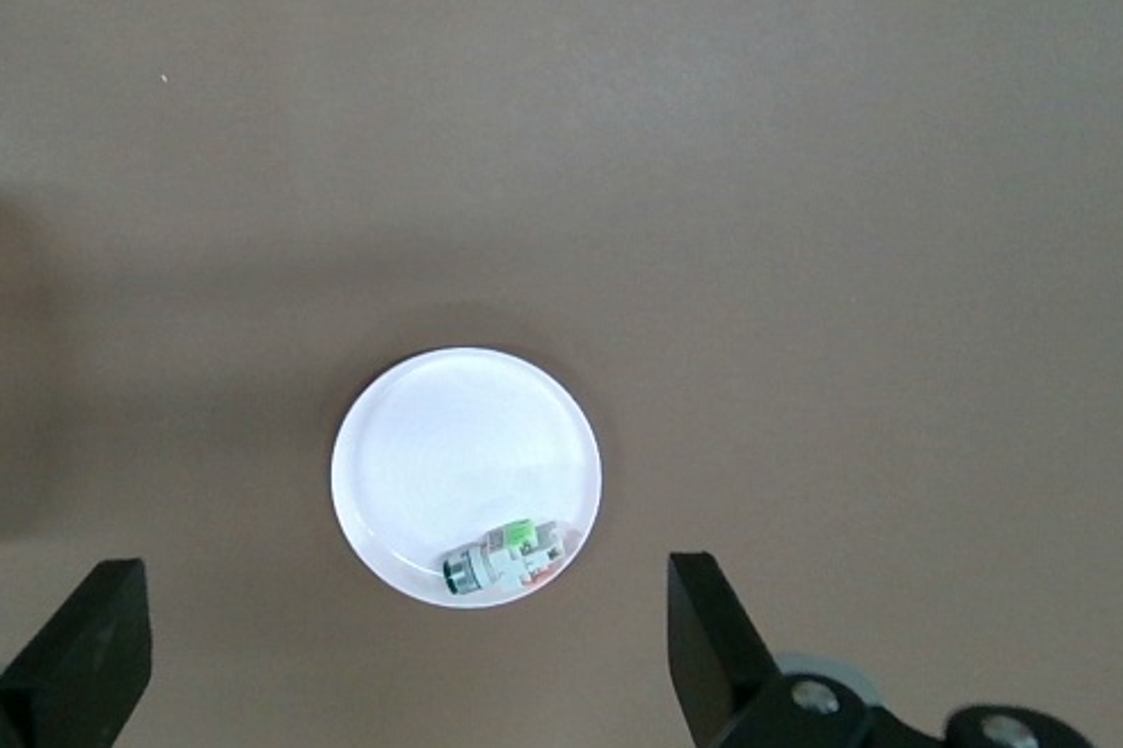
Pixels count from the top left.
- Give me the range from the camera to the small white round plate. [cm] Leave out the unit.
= 61.2
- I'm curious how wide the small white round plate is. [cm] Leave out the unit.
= 18.5
